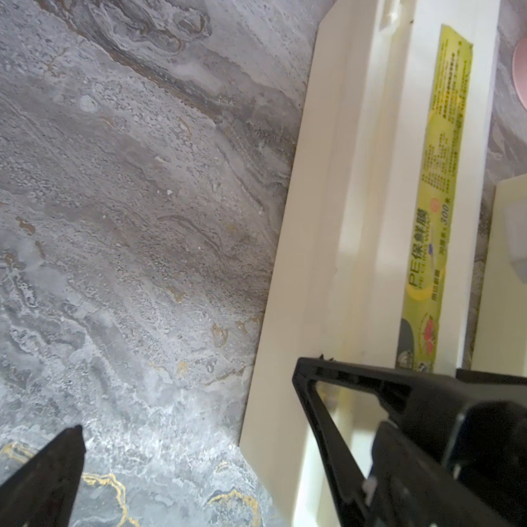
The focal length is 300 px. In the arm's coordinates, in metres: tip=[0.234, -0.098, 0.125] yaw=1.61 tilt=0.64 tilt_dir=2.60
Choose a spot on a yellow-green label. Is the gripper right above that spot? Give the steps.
Yellow-green label: pixel (443, 136)
Where the gripper would land: (163, 359)
Gap right in the picture ≈ 0.140 m
Gap up in the picture ≈ 0.127 m
Picture right, in the arm's axes = (cos(yaw), sin(yaw)) = (cos(1.61), sin(1.61)) = (-0.039, 0.999)
Picture up, in the arm's axes = (-sin(yaw), cos(yaw)) = (-0.999, -0.039)
Move = gap right * picture right + gap up * picture up = 0.140 * (-0.039, 0.999) + 0.127 * (-0.999, -0.039) = (-0.132, 0.135) m
Goal = tip + move = (0.234, -0.098) + (-0.132, 0.135) = (0.102, 0.037) m
Length of the move = sqrt((-0.132)^2 + 0.135^2) = 0.189 m
Lined up (within 0.02 m)? 0.189 >= 0.02, so no
